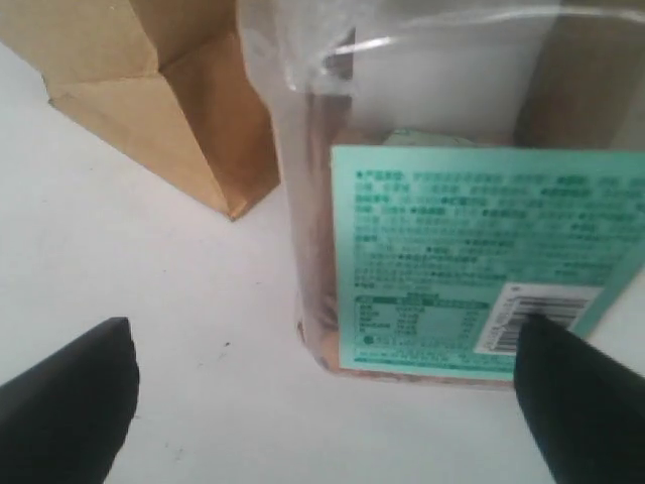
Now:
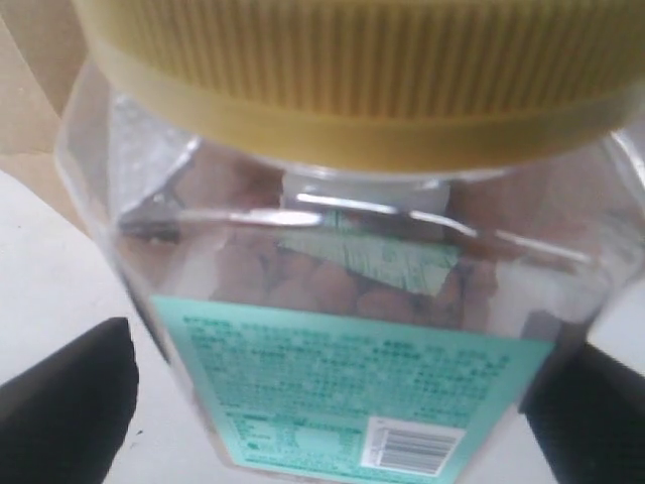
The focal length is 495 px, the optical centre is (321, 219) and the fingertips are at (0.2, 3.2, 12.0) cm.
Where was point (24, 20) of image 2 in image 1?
out of view
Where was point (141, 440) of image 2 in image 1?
[228, 352]
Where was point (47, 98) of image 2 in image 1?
[137, 16]
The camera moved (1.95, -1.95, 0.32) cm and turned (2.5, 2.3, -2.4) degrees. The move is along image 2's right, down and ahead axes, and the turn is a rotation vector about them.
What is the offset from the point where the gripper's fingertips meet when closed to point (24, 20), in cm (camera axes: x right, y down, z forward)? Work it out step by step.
In image 1: out of view, so can't triangulate
Estimated depth ≈ 15.4 cm
Right of the camera ≈ -9.1 cm
Down from the camera ≈ -6.1 cm
Offset = (right, down, depth) − fingertips = (-9.1, -6.1, 15.4) − (0.2, 3.2, 12.0) = (-9.3, -9.3, 3.4) cm
If I closed now, would that point be between the fingertips? no
